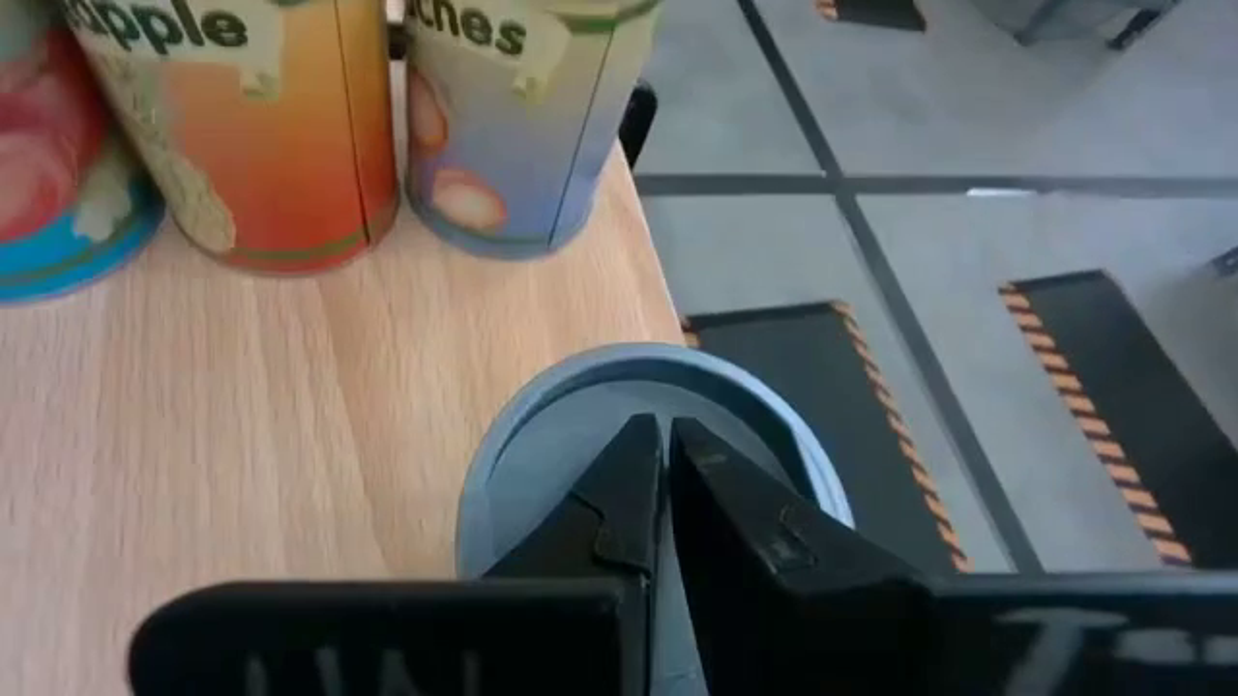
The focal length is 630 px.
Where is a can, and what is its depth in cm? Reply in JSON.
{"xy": [523, 64], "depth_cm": 14.4}
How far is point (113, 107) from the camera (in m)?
0.143
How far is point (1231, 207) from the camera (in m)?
2.248
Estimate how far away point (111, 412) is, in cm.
15.9
